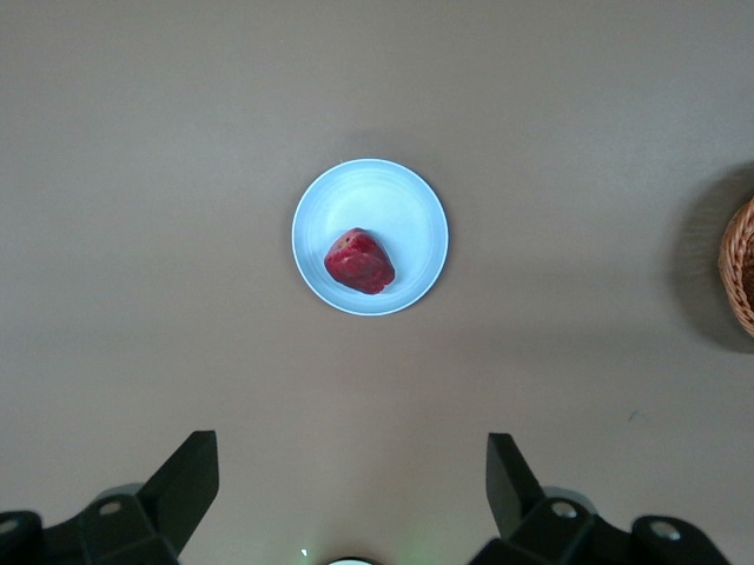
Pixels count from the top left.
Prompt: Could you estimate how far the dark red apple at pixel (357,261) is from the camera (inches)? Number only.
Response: 21.3

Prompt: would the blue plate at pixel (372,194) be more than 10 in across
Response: No

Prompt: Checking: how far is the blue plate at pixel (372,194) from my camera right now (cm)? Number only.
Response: 58.7

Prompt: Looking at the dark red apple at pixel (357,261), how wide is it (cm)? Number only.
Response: 8.1

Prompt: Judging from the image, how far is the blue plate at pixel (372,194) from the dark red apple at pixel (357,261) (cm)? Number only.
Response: 10.1

